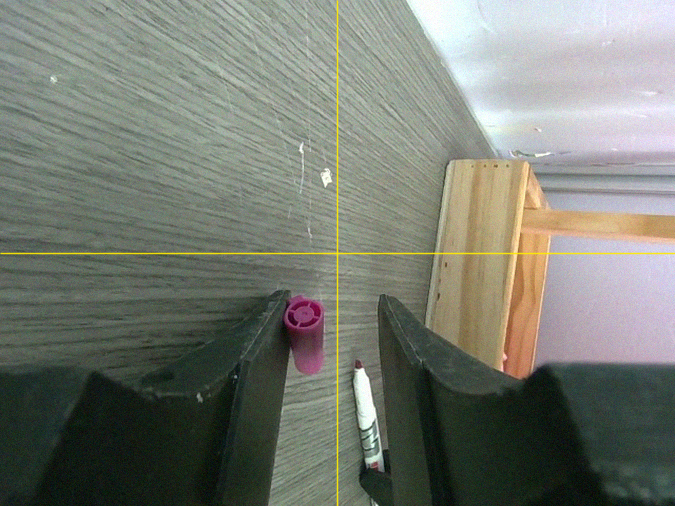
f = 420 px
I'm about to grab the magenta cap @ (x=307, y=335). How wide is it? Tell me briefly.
About 0.011 m across.
